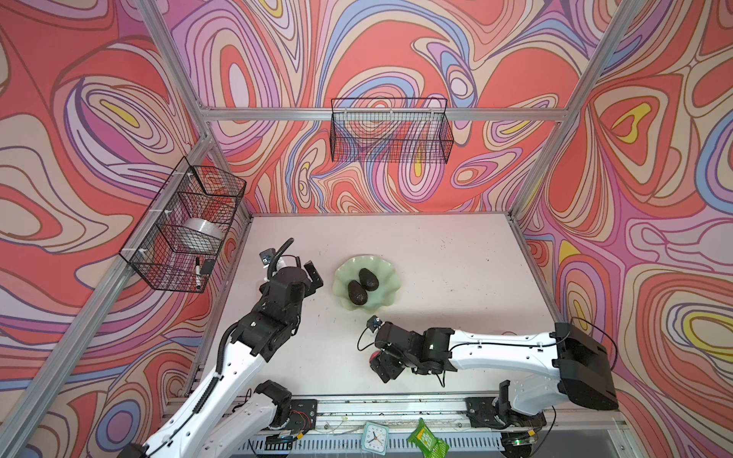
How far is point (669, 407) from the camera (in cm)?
63.2
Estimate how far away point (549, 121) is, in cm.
95.2
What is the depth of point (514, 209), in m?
1.256
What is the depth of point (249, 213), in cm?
124.4
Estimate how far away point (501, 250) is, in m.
1.118
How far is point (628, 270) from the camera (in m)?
0.723
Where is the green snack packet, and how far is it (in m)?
(421, 433), 0.711 m
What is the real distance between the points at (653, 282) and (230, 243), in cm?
132.5
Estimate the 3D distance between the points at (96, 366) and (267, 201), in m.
0.784
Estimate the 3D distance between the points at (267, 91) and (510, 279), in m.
1.052
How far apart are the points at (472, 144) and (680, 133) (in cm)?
53.5
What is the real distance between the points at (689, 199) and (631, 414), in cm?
55.7
